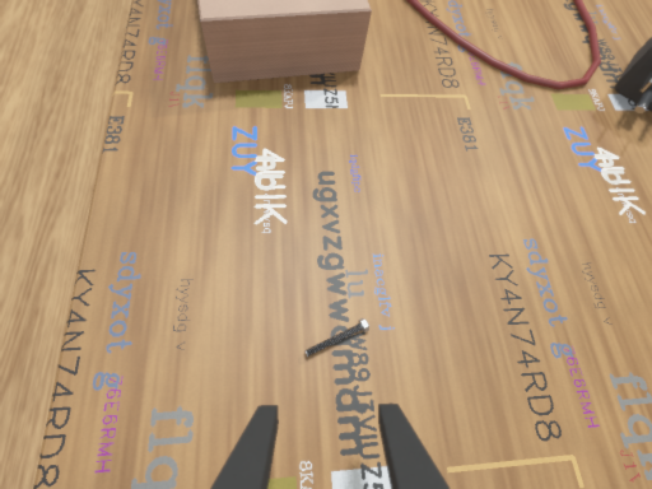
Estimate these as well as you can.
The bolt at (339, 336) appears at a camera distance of 14.5 cm.
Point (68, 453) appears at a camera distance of 12.5 cm.
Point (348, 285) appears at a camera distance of 15.7 cm.
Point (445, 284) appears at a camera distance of 16.1 cm.
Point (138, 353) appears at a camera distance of 14.0 cm.
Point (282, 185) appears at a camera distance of 17.5 cm.
